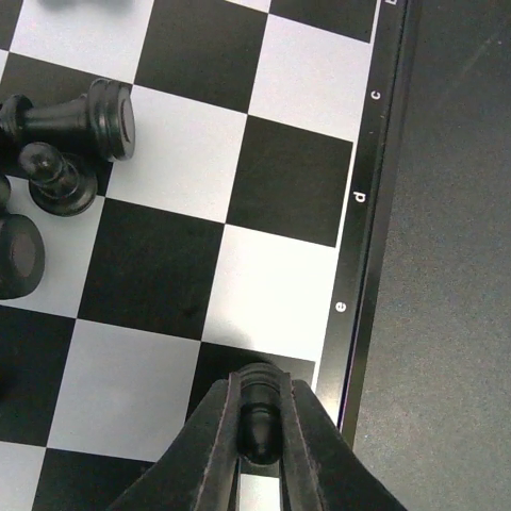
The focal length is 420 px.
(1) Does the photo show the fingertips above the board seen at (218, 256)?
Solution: no
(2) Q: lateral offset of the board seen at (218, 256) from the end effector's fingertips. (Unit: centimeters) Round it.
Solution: left 1 cm
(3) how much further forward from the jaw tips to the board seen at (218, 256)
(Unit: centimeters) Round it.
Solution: 3 cm
